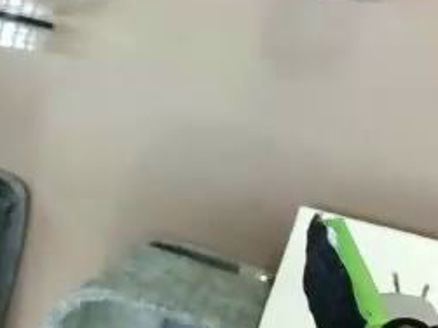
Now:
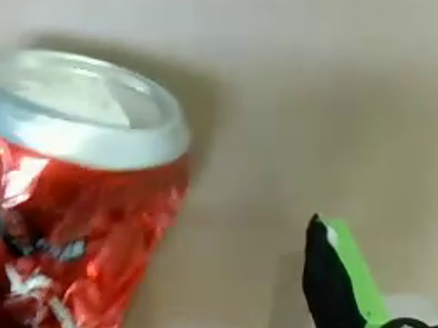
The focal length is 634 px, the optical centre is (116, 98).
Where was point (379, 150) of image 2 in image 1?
out of view
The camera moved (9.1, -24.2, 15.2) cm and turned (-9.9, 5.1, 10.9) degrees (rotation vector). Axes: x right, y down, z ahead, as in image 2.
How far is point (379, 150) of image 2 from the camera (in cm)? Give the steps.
Same point in image 1: out of view, so can't triangulate
Depth ≈ 13.8 cm
